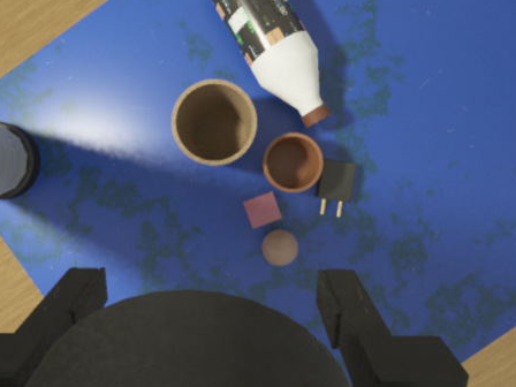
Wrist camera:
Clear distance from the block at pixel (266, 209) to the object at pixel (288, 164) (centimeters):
0.6
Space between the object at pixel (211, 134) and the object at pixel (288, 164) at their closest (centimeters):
1.7
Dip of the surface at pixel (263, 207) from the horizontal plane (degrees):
0
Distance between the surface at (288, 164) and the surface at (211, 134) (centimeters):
9.5
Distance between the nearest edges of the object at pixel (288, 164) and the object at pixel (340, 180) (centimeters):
0.8
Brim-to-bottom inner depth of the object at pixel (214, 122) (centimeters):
8.7
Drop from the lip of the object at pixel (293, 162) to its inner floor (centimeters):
5.0
